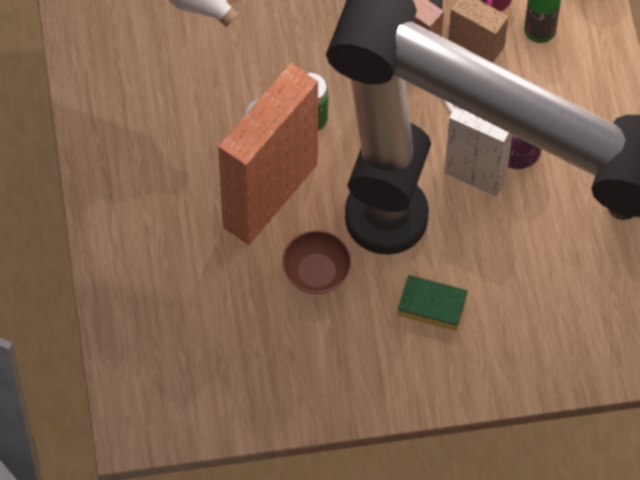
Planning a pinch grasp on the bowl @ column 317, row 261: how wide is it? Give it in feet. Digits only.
0.4
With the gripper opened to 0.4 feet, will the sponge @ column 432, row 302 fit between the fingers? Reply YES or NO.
YES
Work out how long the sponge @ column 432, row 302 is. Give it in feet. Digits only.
0.3
